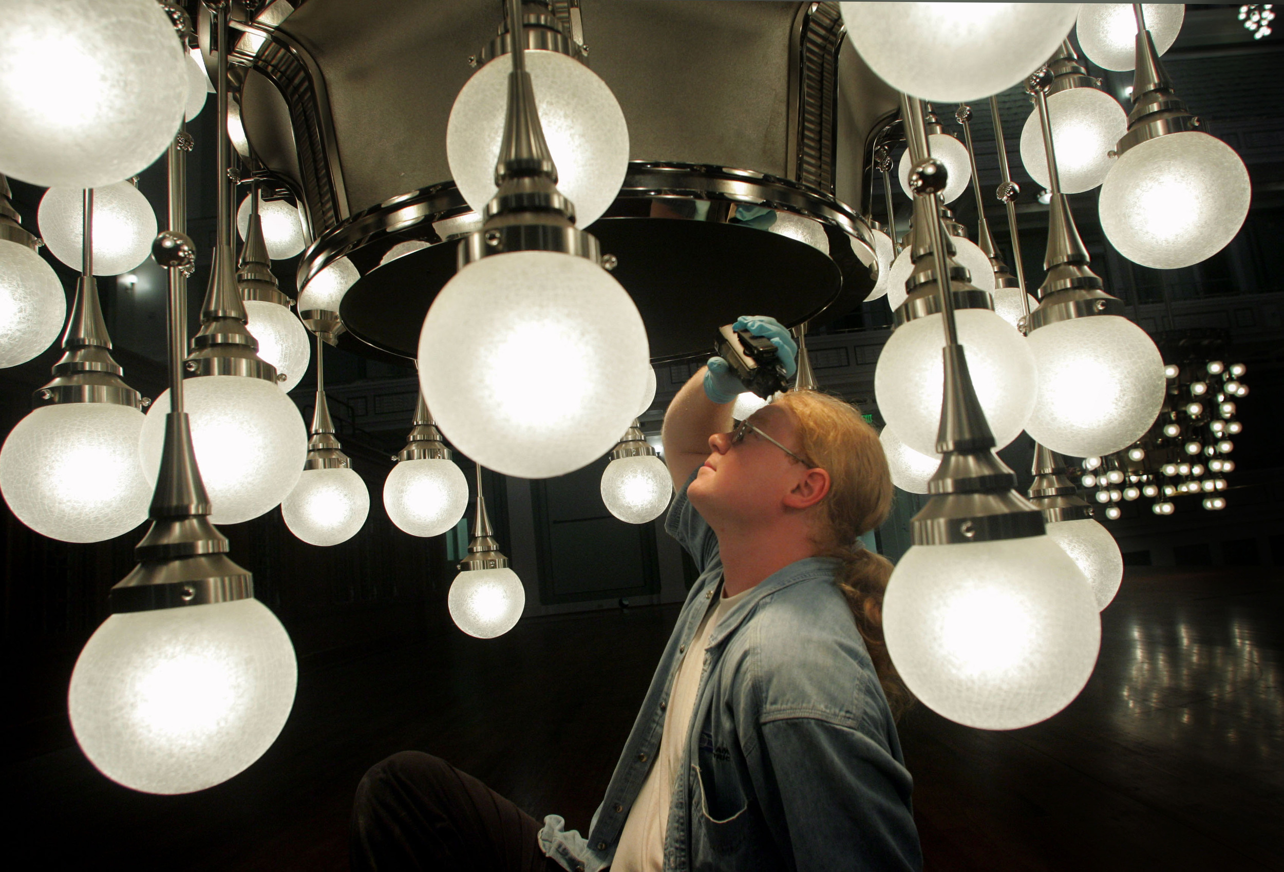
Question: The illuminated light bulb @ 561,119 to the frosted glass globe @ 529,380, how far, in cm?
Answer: ~36.4 cm

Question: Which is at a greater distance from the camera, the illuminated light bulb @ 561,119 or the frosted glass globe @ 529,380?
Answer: the illuminated light bulb

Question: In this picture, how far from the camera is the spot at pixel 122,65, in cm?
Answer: ~86.1 cm

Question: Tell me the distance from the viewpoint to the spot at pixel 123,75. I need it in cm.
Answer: ~86.0 cm

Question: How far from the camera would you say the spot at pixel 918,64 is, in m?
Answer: ~0.794 m

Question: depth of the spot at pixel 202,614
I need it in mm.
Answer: ~948 mm

